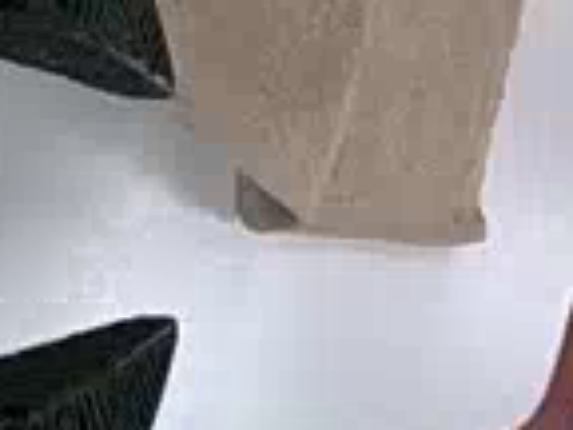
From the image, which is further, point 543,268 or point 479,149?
point 543,268

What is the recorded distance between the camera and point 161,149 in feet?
1.00

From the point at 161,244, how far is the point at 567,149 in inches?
11.53

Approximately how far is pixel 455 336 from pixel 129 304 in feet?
0.72

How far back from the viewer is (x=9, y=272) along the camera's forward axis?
11.01 inches

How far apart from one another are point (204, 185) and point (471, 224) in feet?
0.52

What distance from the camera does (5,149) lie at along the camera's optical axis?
0.881ft

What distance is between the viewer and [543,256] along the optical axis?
52.3 cm

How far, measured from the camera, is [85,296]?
0.983 ft

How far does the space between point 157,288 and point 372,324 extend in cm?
13.0

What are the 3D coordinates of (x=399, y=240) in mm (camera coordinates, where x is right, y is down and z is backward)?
(52, 12, -390)

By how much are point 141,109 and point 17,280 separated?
64 millimetres

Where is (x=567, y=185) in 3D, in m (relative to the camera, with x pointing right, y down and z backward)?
(0.176, -0.019, -0.522)

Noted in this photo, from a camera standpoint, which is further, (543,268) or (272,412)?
(543,268)

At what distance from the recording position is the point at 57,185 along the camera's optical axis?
28.3cm

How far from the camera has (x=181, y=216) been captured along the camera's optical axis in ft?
1.04

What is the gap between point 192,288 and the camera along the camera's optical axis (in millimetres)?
329

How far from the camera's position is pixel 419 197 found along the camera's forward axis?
0.40m

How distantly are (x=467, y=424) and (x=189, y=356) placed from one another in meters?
0.24

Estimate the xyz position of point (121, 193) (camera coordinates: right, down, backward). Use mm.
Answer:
(-51, -7, -298)
